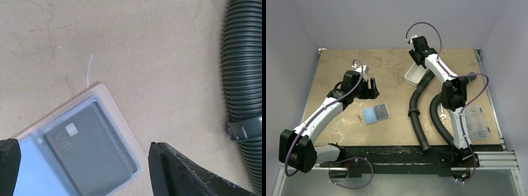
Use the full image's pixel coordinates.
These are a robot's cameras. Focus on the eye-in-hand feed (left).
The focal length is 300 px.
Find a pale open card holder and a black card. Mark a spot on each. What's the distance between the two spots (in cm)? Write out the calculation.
Pale open card holder: pixel (113, 119), depth ~ 30.5 cm
Black card: pixel (89, 151), depth ~ 29.3 cm
Offset across the image ~ 3.9 cm
Depth offset = 30.5 - 29.3 = 1.2 cm
Total distance = sqrt(offset across the image**2 + depth offset**2) = sqrt(3.9**2 + 1.2**2) = 4.1 cm
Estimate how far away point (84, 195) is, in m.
0.298
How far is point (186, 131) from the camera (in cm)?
34.0
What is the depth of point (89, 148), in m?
0.293
